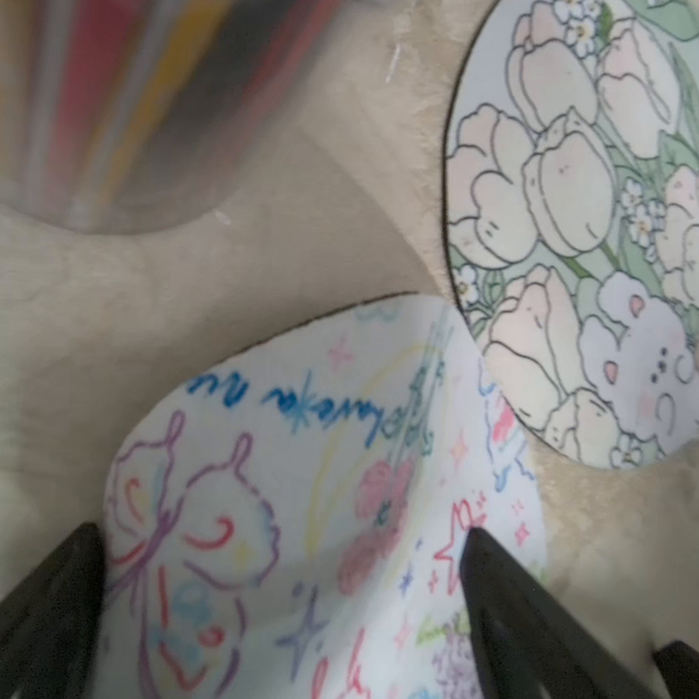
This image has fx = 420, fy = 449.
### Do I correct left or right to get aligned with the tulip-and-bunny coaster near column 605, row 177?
right

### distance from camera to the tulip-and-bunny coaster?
about 148 millimetres

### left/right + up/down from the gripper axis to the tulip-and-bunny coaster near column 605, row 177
right by 109 millimetres, up by 60 millimetres

